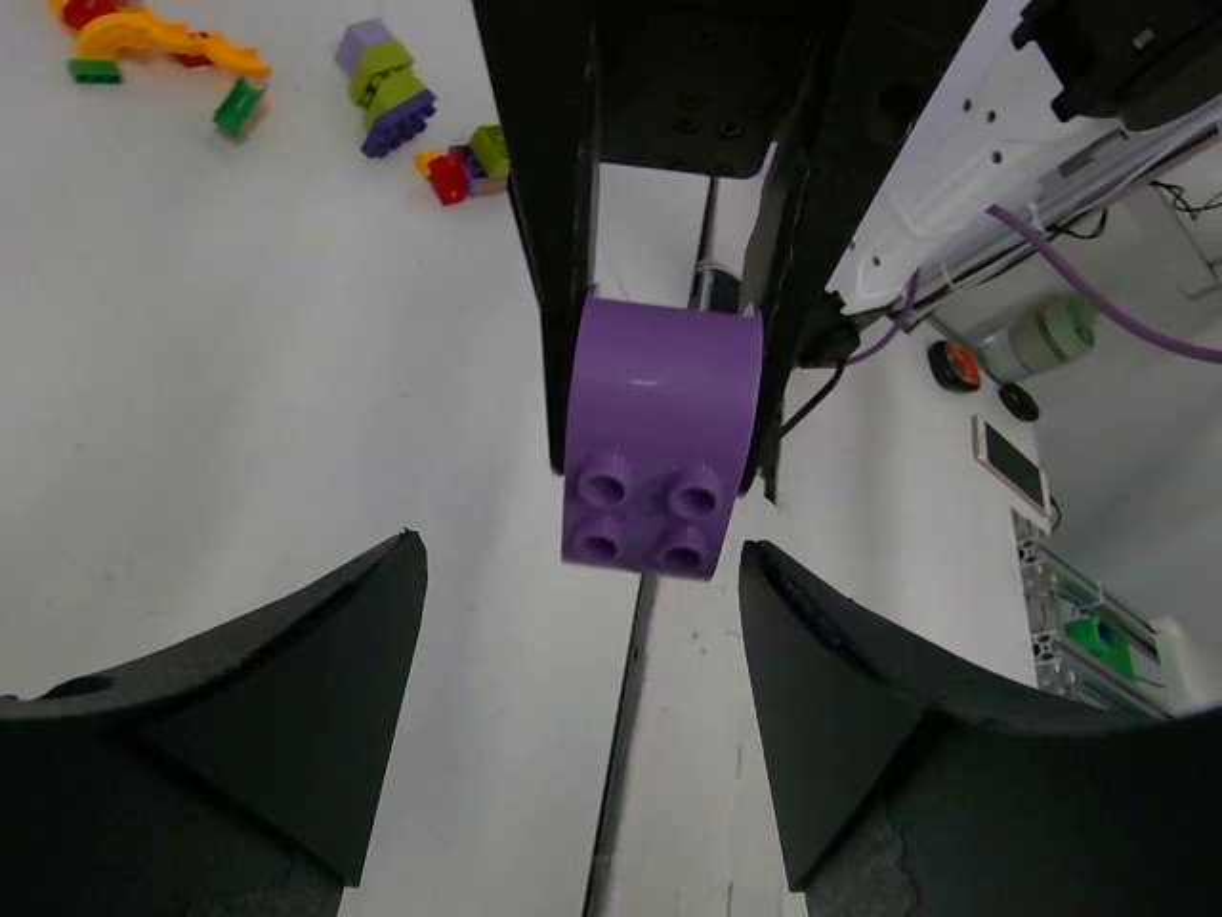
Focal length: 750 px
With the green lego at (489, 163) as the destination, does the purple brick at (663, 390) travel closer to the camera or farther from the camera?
farther
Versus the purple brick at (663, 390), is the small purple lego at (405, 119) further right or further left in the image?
left
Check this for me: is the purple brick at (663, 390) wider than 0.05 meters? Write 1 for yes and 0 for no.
0
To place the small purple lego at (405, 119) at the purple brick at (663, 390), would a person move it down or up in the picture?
down
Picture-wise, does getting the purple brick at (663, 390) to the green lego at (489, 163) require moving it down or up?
up
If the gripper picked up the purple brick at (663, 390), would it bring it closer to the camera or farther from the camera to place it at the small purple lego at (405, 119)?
farther
